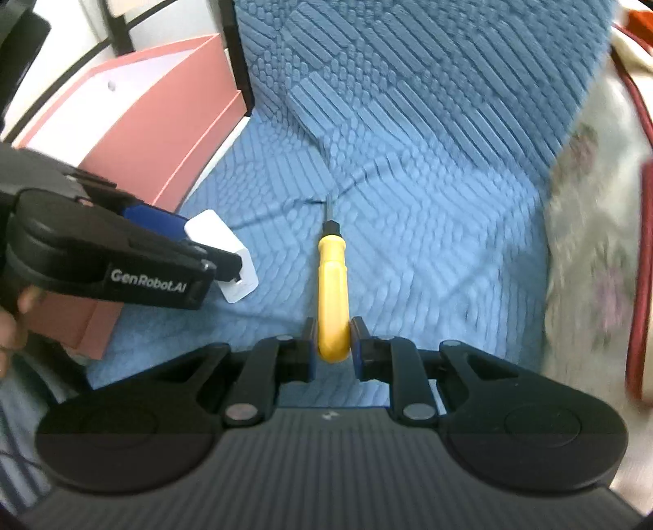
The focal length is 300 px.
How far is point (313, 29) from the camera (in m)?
0.226
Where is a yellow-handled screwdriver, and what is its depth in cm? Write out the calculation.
Pixel: (332, 274)
Endpoints: (318, 279), (346, 279)
Span in the image = 346 − 318 = 28 px
Physical span ≈ 1.5 cm
Distance = focal length × physical span ÷ span in the image = 300 × 1.5 ÷ 28 = 16.1 cm
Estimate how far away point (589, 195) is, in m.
0.179
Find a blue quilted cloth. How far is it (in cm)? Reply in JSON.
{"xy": [432, 115], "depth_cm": 24.9}
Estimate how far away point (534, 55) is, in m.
0.163
